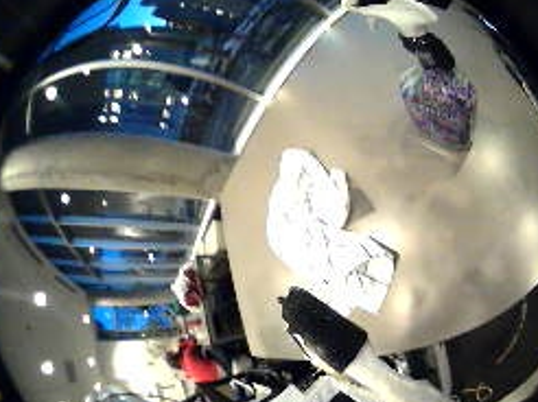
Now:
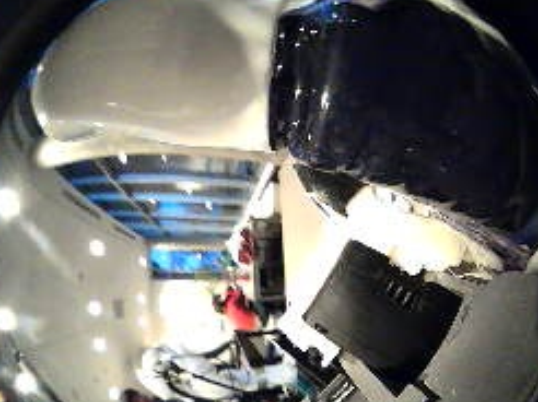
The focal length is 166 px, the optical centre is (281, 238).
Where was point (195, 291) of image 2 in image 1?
[146, 351]
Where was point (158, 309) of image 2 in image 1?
[109, 372]
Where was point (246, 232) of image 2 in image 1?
[191, 272]
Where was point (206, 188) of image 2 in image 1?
[149, 233]
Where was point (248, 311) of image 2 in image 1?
[206, 361]
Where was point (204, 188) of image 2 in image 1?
[147, 233]
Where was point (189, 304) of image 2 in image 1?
[141, 366]
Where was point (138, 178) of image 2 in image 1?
[80, 220]
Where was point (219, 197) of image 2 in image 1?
[163, 243]
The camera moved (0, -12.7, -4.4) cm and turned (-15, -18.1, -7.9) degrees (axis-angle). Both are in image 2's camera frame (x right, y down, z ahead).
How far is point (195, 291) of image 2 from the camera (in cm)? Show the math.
Match in image 1: (146, 351)
Lens distortion: too large to triangulate
Depth: about 568.1 cm
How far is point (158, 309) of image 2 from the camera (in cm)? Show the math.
Match in image 1: (109, 372)
Lens distortion: too large to triangulate
Depth: about 486.7 cm
